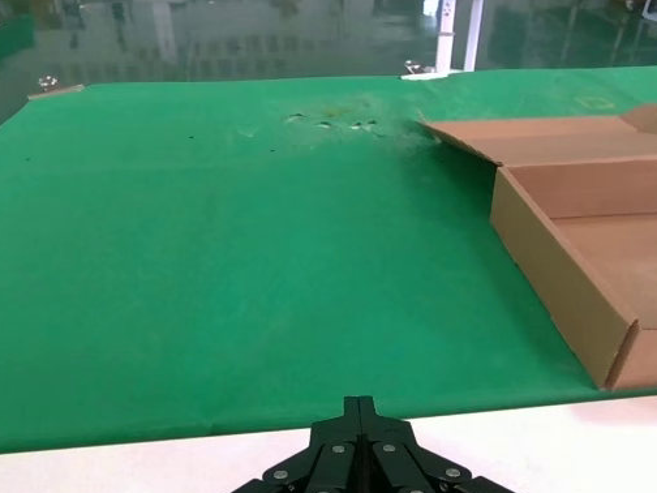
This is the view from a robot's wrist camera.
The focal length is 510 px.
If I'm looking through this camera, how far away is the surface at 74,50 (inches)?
That's 131in.

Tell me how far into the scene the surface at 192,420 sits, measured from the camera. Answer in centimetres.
I'd estimate 29cm.

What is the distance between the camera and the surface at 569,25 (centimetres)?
I'd estimate 371cm.

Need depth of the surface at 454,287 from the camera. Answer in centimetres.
Roughly 38cm from the viewpoint.

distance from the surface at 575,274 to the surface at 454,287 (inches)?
I get 4in.

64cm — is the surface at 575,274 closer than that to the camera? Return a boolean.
True

